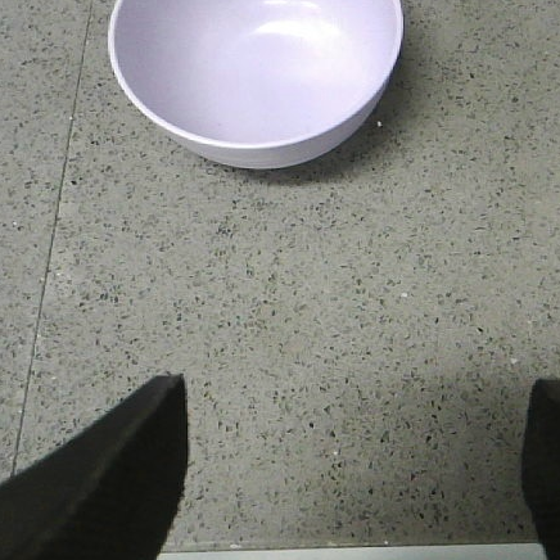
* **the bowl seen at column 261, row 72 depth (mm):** 341
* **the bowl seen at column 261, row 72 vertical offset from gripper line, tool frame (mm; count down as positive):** -44
